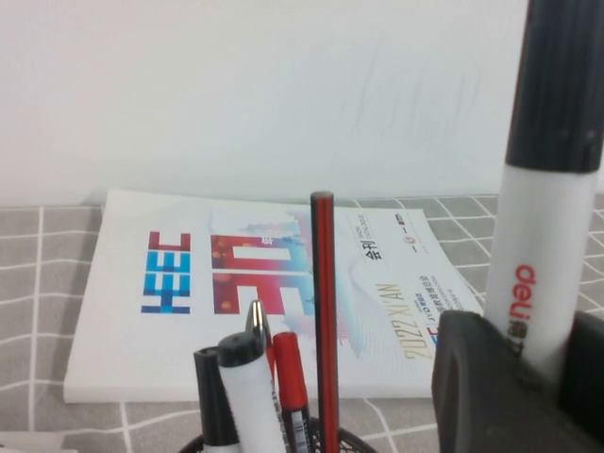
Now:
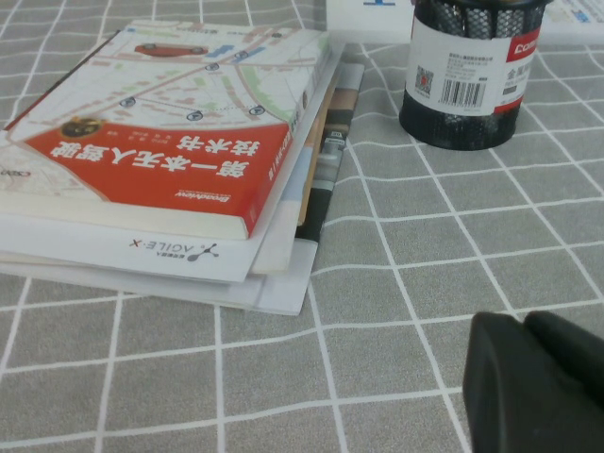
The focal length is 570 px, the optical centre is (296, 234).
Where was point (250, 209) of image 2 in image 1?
out of view
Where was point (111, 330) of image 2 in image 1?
out of view
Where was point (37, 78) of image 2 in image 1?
out of view
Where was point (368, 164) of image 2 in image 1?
out of view
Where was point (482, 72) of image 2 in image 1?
out of view
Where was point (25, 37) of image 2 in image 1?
out of view
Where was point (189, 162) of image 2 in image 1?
out of view
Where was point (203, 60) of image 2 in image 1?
out of view
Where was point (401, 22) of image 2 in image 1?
[191, 357]
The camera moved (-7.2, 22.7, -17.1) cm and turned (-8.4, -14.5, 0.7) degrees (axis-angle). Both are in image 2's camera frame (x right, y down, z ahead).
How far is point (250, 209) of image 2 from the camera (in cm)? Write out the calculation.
Same point in image 1: out of view, so can't triangulate
Depth by eye ≈ 30.4 cm
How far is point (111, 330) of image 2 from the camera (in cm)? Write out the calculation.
Same point in image 1: out of view, so can't triangulate
Depth by eye ≈ 28.2 cm
